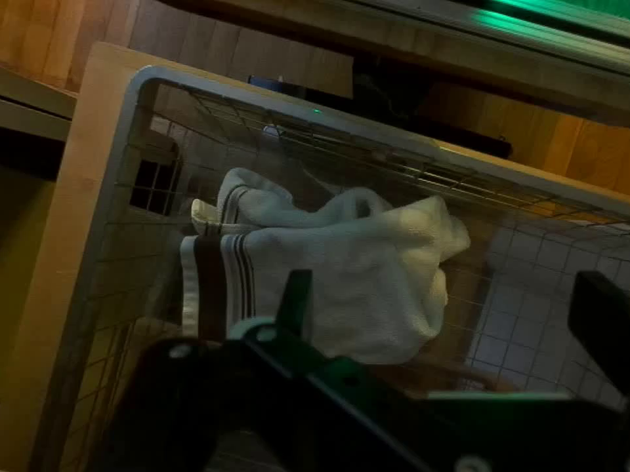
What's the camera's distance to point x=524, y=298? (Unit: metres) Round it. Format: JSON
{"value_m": 0.57}
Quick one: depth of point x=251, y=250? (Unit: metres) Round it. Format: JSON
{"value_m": 0.51}
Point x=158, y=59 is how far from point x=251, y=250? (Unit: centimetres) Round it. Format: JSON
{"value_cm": 21}
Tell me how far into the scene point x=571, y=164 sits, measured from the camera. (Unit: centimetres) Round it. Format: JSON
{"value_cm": 116}
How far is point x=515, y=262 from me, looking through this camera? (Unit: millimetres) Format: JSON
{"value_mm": 568}
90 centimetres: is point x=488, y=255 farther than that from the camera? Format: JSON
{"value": false}
